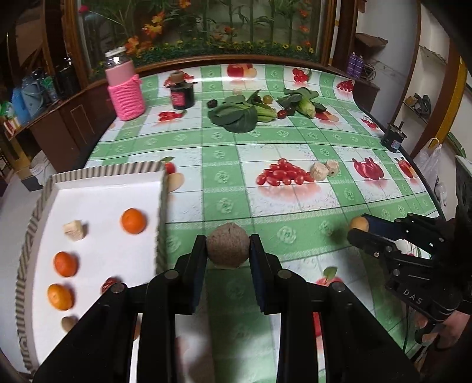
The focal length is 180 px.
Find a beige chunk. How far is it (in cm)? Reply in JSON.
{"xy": [228, 242], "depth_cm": 10.8}
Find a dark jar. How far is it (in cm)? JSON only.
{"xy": [182, 97], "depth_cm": 36.8}
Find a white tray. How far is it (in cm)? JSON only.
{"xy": [96, 196], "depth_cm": 22.3}
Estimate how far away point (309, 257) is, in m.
0.184
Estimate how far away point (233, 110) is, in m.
0.335
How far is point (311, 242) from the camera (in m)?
0.195
